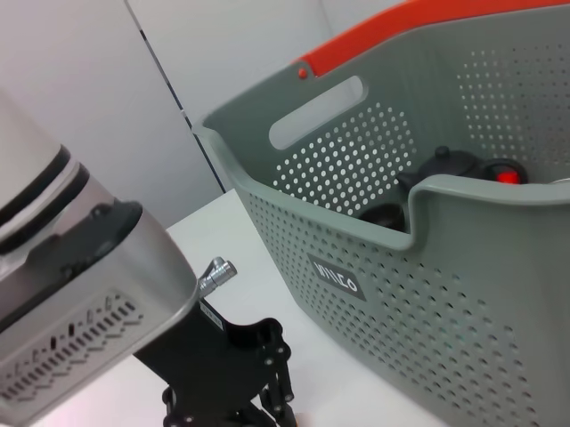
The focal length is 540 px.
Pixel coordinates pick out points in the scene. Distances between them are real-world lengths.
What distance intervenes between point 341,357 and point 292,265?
0.082 m

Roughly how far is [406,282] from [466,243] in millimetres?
61

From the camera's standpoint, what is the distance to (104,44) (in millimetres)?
858

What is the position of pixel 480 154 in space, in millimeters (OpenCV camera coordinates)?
(187, -62, 533)

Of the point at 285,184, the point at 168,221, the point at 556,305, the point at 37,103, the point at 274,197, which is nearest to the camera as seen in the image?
the point at 556,305

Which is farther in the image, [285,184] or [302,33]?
[302,33]

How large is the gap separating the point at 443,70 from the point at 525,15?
10.1cm

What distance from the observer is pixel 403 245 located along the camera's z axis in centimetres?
23.6

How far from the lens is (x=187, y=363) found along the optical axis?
27.4 centimetres

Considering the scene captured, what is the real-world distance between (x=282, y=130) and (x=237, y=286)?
442mm

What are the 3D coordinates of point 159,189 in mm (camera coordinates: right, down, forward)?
(-230, -48, 955)

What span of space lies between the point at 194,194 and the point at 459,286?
2.610ft

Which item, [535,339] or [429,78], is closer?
[535,339]

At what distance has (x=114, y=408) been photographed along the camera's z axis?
1.575 feet

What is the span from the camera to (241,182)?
37.7 centimetres

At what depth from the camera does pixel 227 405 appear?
0.952 feet

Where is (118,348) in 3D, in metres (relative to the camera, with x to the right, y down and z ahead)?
(-0.072, 0.055, 0.229)

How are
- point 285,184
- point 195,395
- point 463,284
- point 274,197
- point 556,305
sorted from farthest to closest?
1. point 285,184
2. point 274,197
3. point 195,395
4. point 463,284
5. point 556,305

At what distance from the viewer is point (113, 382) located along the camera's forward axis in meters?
0.515

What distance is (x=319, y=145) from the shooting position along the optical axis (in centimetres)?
50.5

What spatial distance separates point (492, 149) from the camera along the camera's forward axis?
51.8cm

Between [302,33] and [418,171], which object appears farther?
[302,33]

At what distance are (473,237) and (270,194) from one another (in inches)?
6.48
